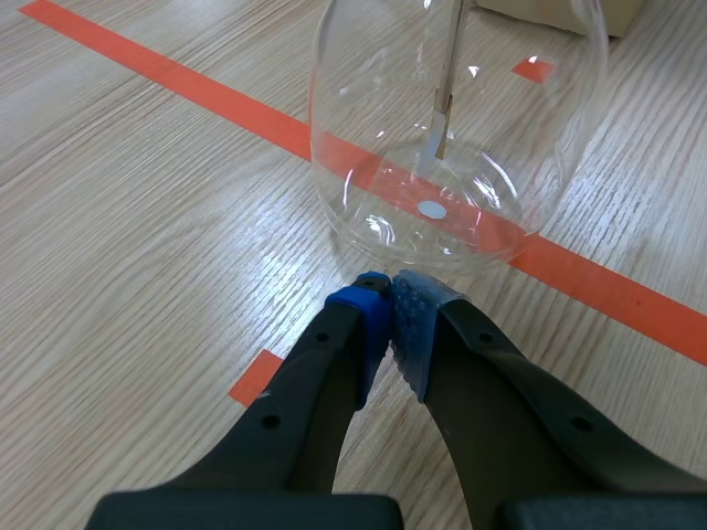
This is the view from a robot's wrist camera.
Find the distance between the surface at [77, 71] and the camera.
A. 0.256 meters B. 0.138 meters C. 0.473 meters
A
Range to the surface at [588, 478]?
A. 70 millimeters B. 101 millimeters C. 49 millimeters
A
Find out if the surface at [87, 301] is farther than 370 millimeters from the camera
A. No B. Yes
A
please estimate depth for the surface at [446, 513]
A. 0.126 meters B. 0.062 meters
A
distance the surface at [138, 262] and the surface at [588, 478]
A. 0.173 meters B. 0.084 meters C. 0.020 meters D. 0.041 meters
A
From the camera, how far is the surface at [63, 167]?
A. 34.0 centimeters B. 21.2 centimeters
B
